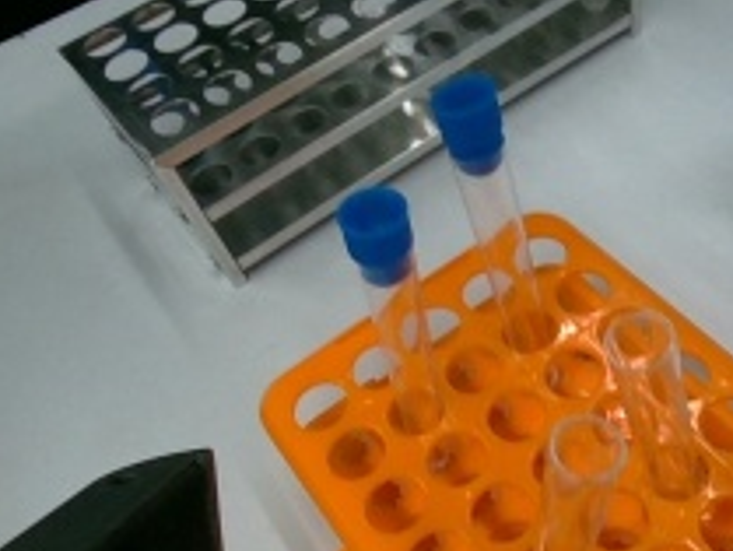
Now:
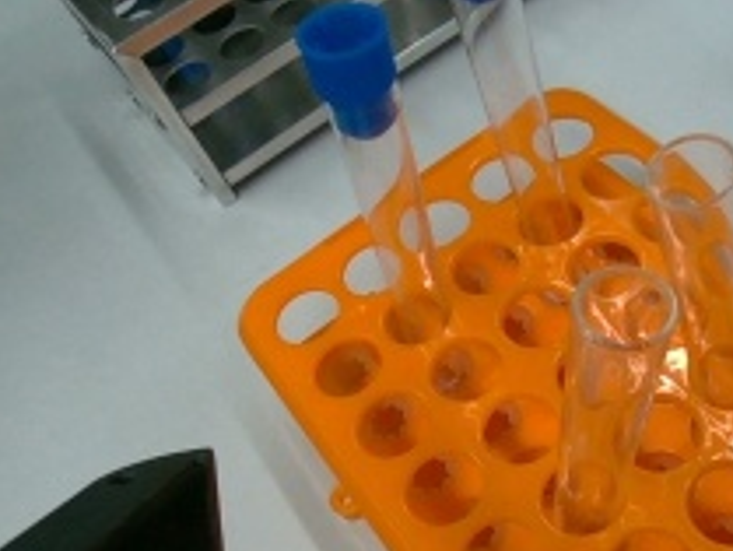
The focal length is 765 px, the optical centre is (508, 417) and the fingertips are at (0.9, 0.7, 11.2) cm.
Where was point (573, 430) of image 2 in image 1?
[547, 516]
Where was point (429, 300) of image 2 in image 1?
[426, 396]
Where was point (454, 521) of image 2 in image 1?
out of view
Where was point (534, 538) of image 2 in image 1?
out of view
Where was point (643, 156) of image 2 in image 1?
[608, 278]
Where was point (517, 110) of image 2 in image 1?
[500, 232]
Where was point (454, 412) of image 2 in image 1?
[447, 496]
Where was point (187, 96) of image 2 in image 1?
[211, 196]
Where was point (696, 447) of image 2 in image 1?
[646, 531]
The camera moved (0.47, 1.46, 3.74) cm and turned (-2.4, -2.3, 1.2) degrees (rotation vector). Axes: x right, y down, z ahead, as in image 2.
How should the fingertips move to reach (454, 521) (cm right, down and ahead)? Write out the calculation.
Same point in image 1: out of view, so can't triangulate
Depth by eye: about 17.3 cm
Right of the camera = (x - centre x) * depth / focal length = (454 - 508) * 17.3 / 765 = -1.2 cm
Down from the camera = (y - centre y) * depth / focal length = (521 - 417) * 17.3 / 765 = 2.4 cm
Offset = (right, down, depth) - fingertips = (-1.2, 2.4, 17.3) - (0.9, 0.7, 11.2) = (-2.1, 1.7, 6.1) cm
If I closed now, would that point be between the fingertips? no
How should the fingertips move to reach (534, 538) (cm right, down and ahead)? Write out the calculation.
Same point in image 1: out of view, so can't triangulate
Depth by eye: about 16.5 cm
Right of the camera = (x - centre x) * depth / focal length = (534 - 508) * 16.5 / 765 = 0.6 cm
Down from the camera = (y - centre y) * depth / focal length = (538 - 417) * 16.5 / 765 = 2.6 cm
Offset = (right, down, depth) - fingertips = (0.6, 2.6, 16.5) - (0.9, 0.7, 11.2) = (-0.3, 1.9, 5.3) cm
If I closed now, would that point be between the fingertips? no
